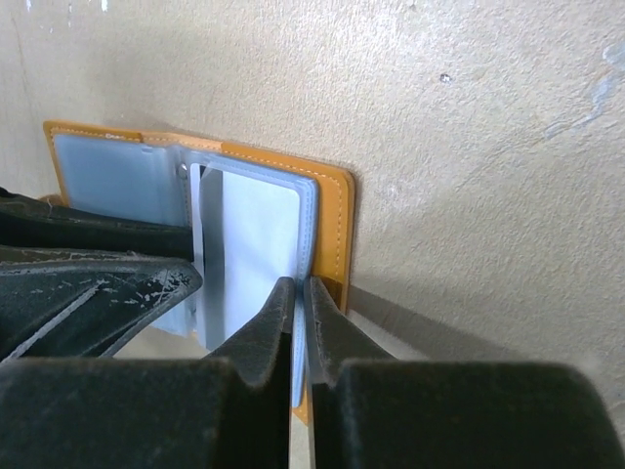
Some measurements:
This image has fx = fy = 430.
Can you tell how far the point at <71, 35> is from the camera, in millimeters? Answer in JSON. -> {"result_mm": 200}
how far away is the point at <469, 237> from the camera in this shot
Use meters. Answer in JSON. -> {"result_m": 0.115}
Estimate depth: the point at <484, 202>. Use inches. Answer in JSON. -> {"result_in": 4.3}
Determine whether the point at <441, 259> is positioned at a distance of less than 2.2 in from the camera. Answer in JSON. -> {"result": false}
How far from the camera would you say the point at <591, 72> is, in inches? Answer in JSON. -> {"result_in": 3.5}
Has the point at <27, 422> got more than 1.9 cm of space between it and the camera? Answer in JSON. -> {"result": true}
